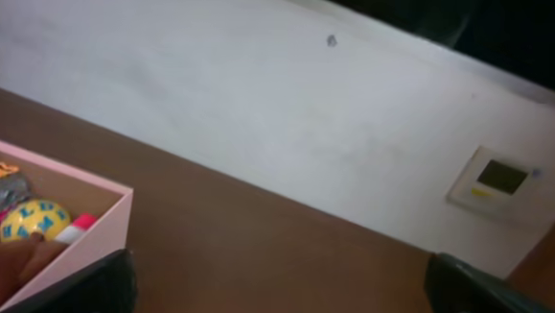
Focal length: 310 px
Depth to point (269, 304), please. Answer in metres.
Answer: approximately 0.426 m
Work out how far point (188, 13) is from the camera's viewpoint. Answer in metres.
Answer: approximately 0.576 m
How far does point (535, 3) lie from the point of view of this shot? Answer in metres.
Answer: approximately 0.510 m
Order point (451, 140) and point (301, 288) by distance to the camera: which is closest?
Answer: point (301, 288)
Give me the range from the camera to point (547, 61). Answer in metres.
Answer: approximately 0.539 m
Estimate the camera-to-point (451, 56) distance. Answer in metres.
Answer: approximately 0.536 m
